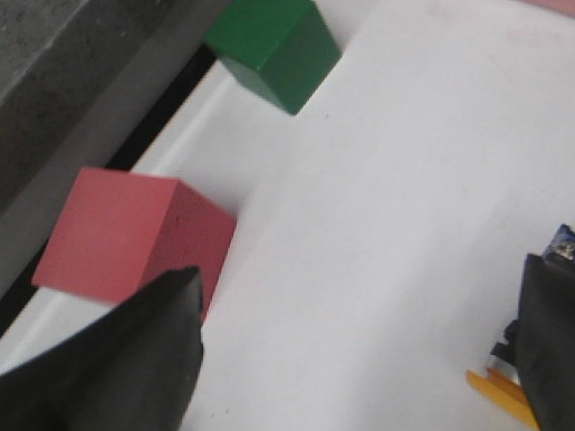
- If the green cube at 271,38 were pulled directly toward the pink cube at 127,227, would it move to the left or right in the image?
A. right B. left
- B
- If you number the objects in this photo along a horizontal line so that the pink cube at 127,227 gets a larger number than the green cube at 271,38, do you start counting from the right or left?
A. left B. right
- B
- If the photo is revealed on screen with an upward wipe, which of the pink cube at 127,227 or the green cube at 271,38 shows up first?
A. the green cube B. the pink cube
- B
